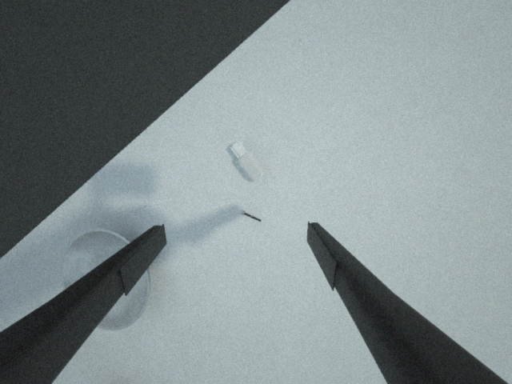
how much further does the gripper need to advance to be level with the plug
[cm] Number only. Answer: 9.0
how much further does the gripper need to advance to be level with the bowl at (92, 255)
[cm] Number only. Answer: 11.3
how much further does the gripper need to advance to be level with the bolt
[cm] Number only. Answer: 8.8
